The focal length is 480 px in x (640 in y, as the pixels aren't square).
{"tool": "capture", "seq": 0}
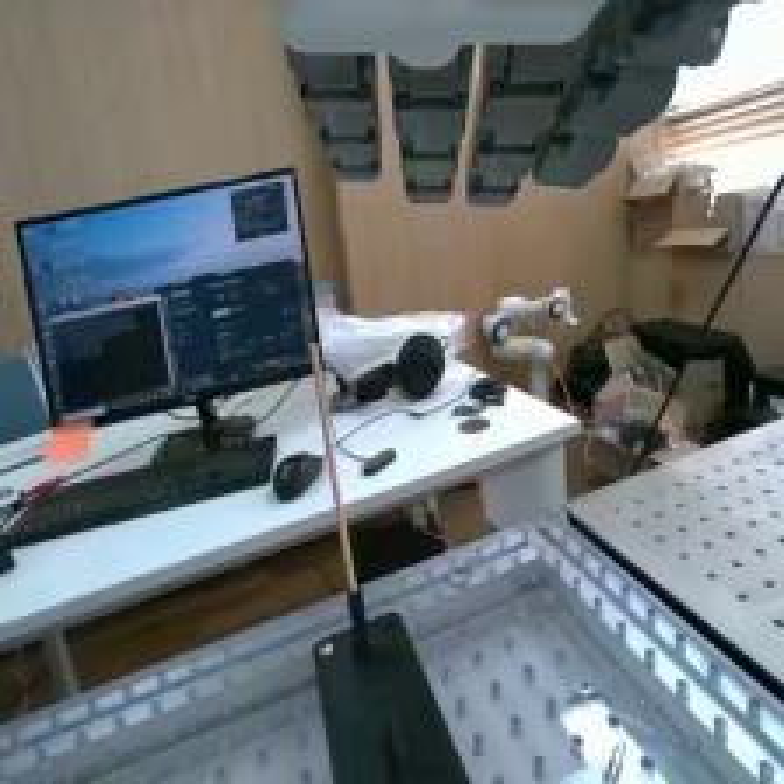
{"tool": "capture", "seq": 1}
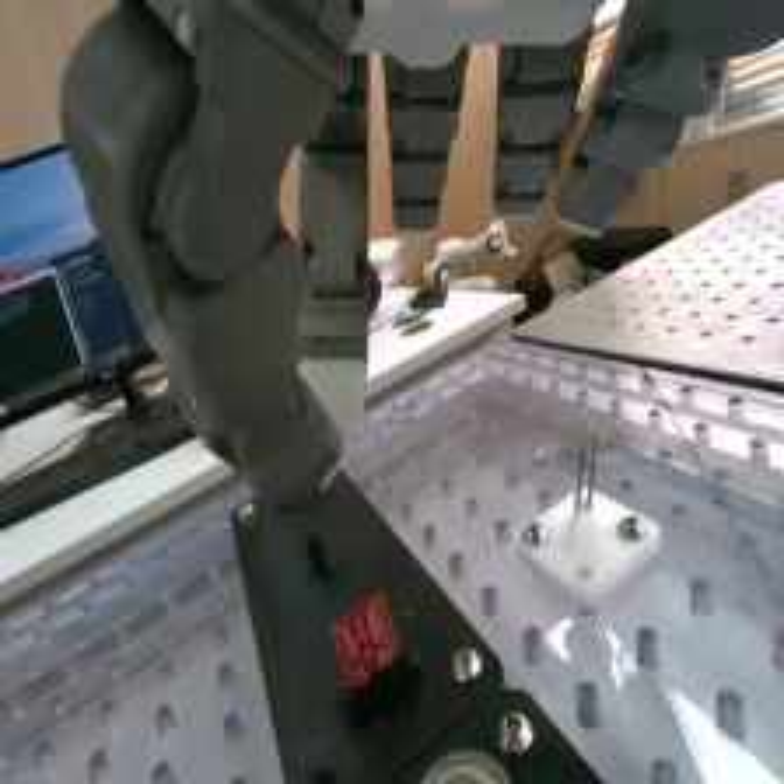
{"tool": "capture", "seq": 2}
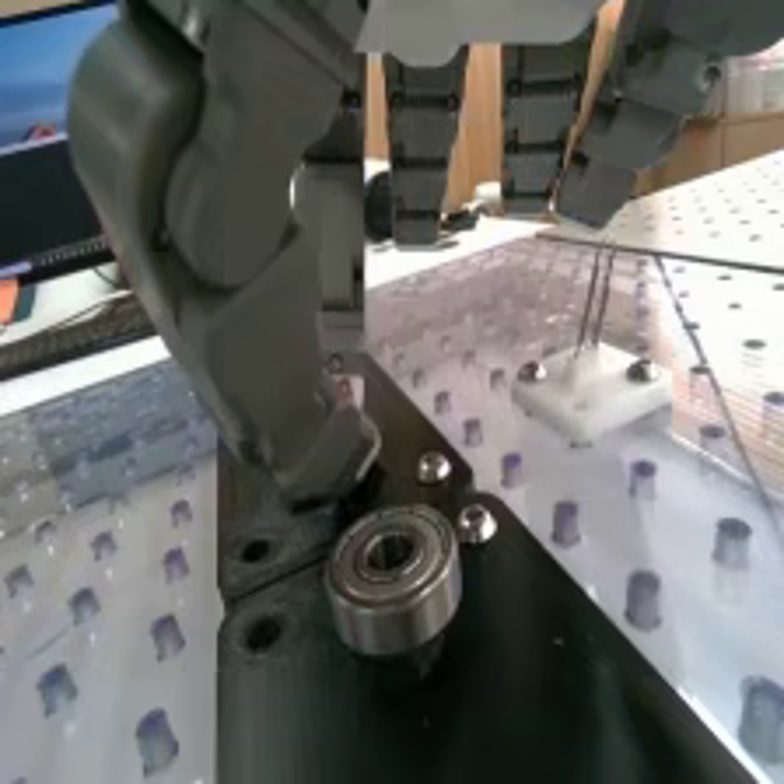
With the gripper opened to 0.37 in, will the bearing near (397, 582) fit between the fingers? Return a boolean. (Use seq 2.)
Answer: False
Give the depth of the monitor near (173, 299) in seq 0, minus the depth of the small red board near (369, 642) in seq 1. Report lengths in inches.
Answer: 32.2 in.
